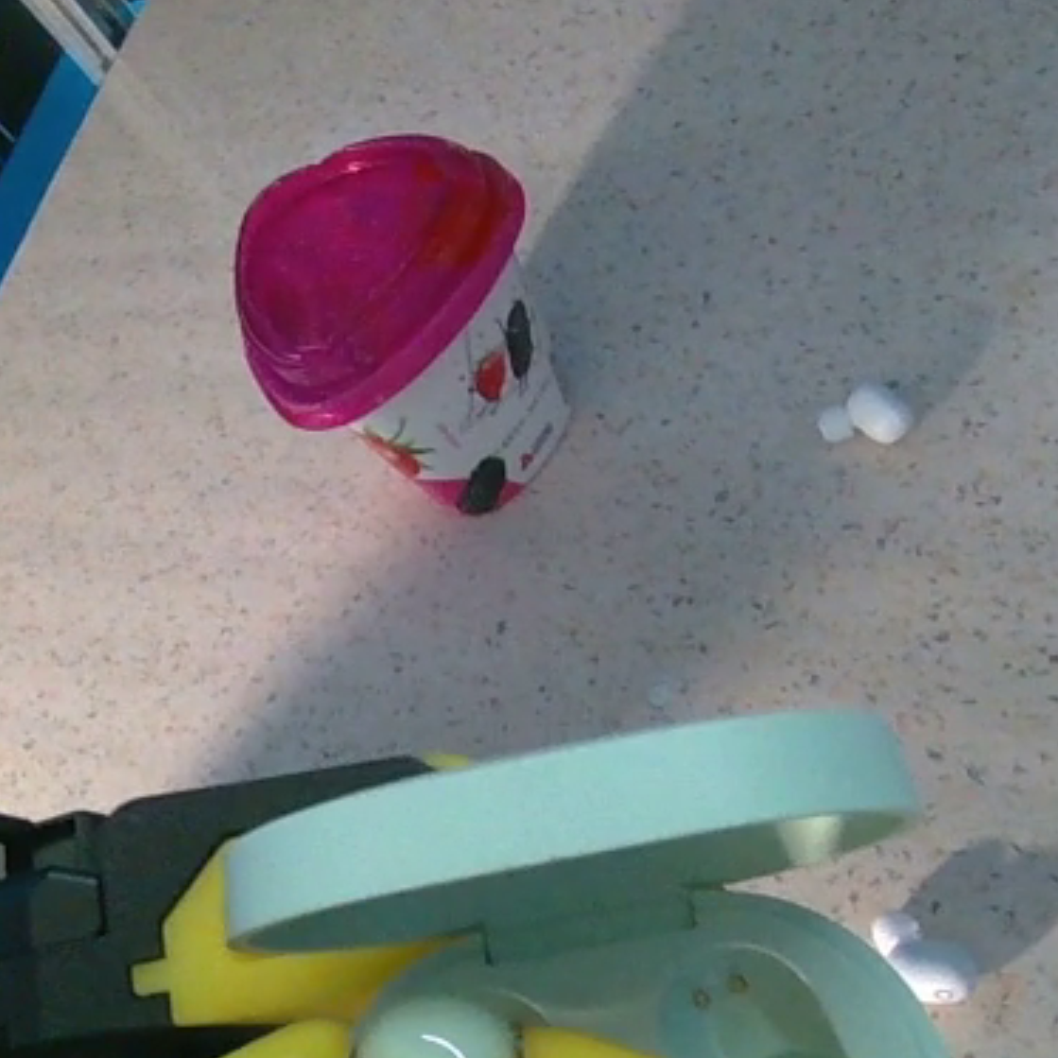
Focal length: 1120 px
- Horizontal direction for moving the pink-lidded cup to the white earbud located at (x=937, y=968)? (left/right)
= right
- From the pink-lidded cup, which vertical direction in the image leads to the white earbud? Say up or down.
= down
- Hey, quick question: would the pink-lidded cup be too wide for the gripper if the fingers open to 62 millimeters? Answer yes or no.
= Yes
